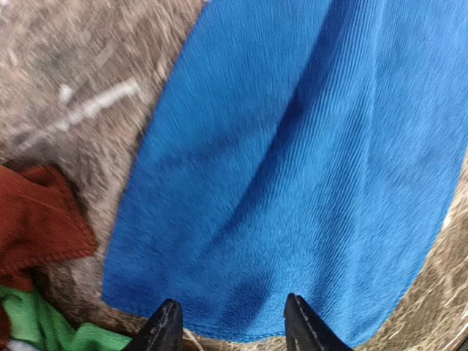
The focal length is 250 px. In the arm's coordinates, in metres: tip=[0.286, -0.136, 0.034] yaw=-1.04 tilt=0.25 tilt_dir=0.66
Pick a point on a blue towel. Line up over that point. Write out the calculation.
Blue towel: at (296, 170)
Going straight down, the gripper lands at: (234, 280)
Offset right in the image ~ 0.026 m
Offset up in the image ~ 0.054 m
Image right, in the arm's axes = (cos(yaw), sin(yaw)) = (cos(-1.04), sin(-1.04)) = (0.506, -0.862)
Image up, in the arm's axes = (-sin(yaw), cos(yaw)) = (0.862, 0.506)
Move = offset right * image right + offset up * image up = 0.026 * (0.506, -0.862) + 0.054 * (0.862, 0.506) = (0.060, 0.005) m
Target = tip + move = (0.286, -0.136) + (0.060, 0.005) = (0.346, -0.131) m
Length of the move = sqrt(0.060**2 + 0.005**2) = 0.060 m
Already lined up (within 0.02 m)? 0.060 >= 0.02, so no
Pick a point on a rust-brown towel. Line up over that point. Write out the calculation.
Rust-brown towel: at (44, 229)
Going straight down, the gripper lands at: (234, 280)
Offset right in the image ~ -0.101 m
Offset up in the image ~ 0.025 m
Image right, in the arm's axes = (cos(yaw), sin(yaw)) = (cos(-1.04), sin(-1.04)) = (0.506, -0.862)
Image up, in the arm's axes = (-sin(yaw), cos(yaw)) = (0.862, 0.506)
Move = offset right * image right + offset up * image up = -0.101 * (0.506, -0.862) + 0.025 * (0.862, 0.506) = (-0.030, 0.100) m
Target = tip + move = (0.286, -0.136) + (-0.030, 0.100) = (0.256, -0.036) m
Length of the move = sqrt((-0.030)**2 + 0.100**2) = 0.104 m
Already lined up (within 0.02 m)? 0.104 >= 0.02, so no
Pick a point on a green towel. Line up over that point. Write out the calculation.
Green towel: at (38, 325)
Going straight down, the gripper lands at: (234, 280)
Offset right in the image ~ -0.128 m
Offset up in the image ~ -0.042 m
Image right, in the arm's axes = (cos(yaw), sin(yaw)) = (cos(-1.04), sin(-1.04)) = (0.506, -0.862)
Image up, in the arm's axes = (-sin(yaw), cos(yaw)) = (0.862, 0.506)
Move = offset right * image right + offset up * image up = -0.128 * (0.506, -0.862) + (-0.042) * (0.862, 0.506) = (-0.101, 0.089) m
Target = tip + move = (0.286, -0.136) + (-0.101, 0.089) = (0.185, -0.047) m
Length of the move = sqrt((-0.101)**2 + 0.089**2) = 0.135 m
Already lined up (within 0.02 m)? 0.135 >= 0.02, so no
